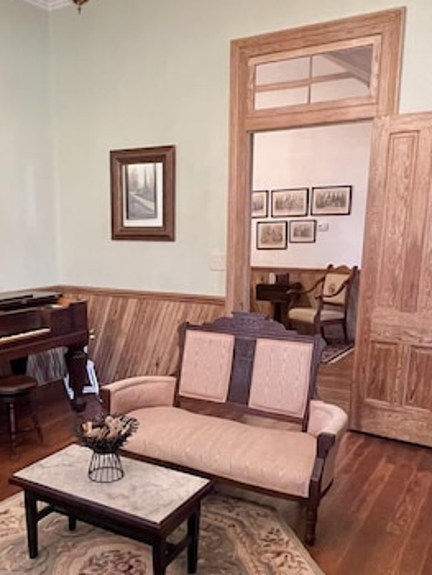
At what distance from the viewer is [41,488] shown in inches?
90.1

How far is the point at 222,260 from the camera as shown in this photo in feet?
15.6

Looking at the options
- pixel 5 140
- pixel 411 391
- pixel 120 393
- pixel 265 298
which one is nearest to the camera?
pixel 120 393

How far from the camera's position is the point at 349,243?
8.01 m

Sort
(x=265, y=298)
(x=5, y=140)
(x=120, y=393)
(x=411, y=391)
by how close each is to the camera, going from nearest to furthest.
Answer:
(x=120, y=393) < (x=411, y=391) < (x=5, y=140) < (x=265, y=298)

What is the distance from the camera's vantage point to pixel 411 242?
3984mm

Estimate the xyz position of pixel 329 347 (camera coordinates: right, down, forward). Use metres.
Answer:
(1.35, 0.81, 7.14)

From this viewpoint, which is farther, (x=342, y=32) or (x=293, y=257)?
(x=293, y=257)

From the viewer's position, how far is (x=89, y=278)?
541 cm

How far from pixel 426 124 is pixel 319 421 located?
206 centimetres

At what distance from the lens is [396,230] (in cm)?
402

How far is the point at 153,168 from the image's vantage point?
499 cm

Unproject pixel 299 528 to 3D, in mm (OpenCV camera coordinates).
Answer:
(420, 1250, 2819)

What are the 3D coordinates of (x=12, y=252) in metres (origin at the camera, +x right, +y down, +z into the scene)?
(-1.85, -0.28, 5.01)

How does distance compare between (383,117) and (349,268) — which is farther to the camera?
(349,268)

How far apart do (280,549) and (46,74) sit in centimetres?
462

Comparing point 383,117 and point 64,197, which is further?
point 64,197

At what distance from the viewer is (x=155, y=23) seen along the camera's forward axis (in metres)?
4.92

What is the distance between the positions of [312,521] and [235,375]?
42.2 inches

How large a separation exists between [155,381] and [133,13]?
319cm

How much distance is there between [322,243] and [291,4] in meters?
4.14

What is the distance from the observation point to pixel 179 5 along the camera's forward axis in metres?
4.82

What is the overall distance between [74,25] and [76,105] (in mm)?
656
